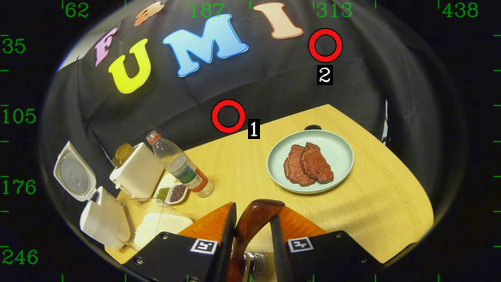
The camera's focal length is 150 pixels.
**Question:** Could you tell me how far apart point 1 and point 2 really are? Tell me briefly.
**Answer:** Just about 0.598 m.

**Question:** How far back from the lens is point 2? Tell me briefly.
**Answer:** Roughly 0.432 m from the viewpoint.

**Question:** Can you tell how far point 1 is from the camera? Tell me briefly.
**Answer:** Estimated at 0.636 m.

